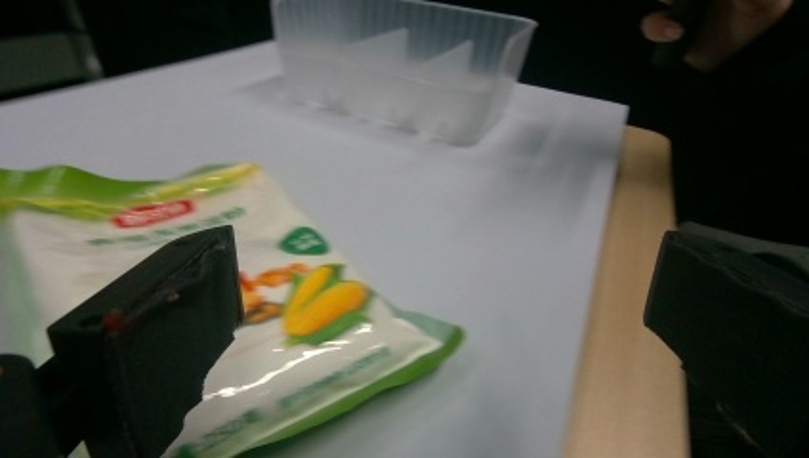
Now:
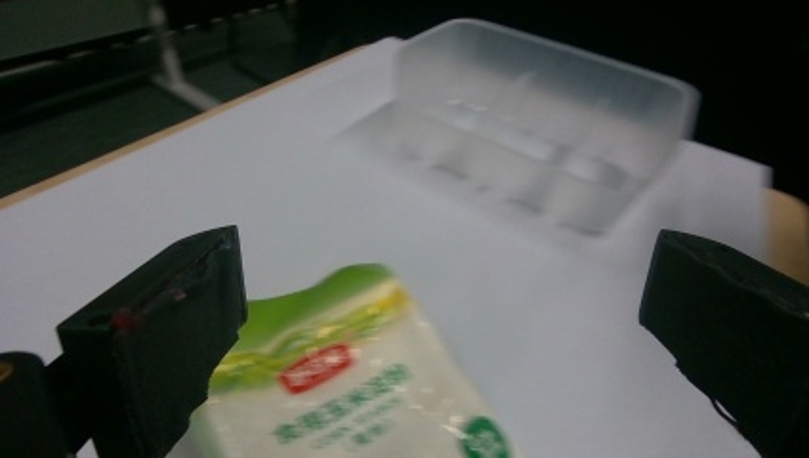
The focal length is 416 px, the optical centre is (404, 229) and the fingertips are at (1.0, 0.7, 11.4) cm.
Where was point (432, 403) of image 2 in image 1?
[261, 227]
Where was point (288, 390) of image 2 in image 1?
[119, 225]
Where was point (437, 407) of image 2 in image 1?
[266, 228]
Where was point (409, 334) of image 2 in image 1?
[253, 190]
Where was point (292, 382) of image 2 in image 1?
[125, 221]
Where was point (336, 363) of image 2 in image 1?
[177, 211]
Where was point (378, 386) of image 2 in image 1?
[212, 220]
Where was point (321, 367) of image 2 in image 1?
[160, 213]
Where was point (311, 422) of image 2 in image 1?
[133, 239]
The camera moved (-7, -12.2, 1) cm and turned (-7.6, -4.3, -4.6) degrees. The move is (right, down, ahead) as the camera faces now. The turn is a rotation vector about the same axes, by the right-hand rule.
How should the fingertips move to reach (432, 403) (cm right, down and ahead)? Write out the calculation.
In image 1: (261, 227)
Lens distortion: small
Corrected for the turn = (261, 227) rotated by (7.6, 4.3, 4.6) degrees = (297, 162)
Shift in y = 162 - 403 = -241 px
Pixels from centre = 162 - 229 = -67 px
Depth = (focal length · move down - pixels from centre · move ahead) / shift = (416 · (-12.2) - (-67) · 1) / (-241) = (-5075.2 - (-67)) / (-241) = -5008.2 / (-241) = 20.8 cm
Right of the camera = (x - centre x) · depth / focal length = (432 - 404) · 20.8 / 416 = 1.4 cm
Down from the camera = (y - centre y) · depth / focal length = (403 - 229) · 20.8 / 416 = 8.7 cm
Offset = (right, down, depth) - fingertips = (1.4, 8.7, 20.8) - (1.0, 0.7, 11.4) = (0.4, 8.0, 9.4) cm
Between the fingers? no
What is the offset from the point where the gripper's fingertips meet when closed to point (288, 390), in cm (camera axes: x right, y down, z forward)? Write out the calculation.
In image 1: (119, 225)
Lens distortion: small
Corrected for the turn = (119, 225) rotated by (7.6, 4.3, 4.6) degrees = (163, 150)
Shift in y = 150 - 390 = -240 px
Pixels from centre = 150 - 229 = -79 px
Depth = (focal length · move down - pixels from centre · move ahead) / shift = (416 · (-12.2) - (-79) · 1) / (-240) = (-5075.2 - (-79)) / (-240) = -4996.2 / (-240) = 20.8 cm
Right of the camera = (x - centre x) · depth / focal length = (288 - 404) · 20.8 / 416 = -5.8 cm
Down from the camera = (y - centre y) · depth / focal length = (390 - 229) · 20.8 / 416 = 8.1 cm
Offset = (right, down, depth) - fingertips = (-5.8, 8.1, 20.8) - (1.0, 0.7, 11.4) = (-6.8, 7.4, 9.4) cm
Between the fingers? no
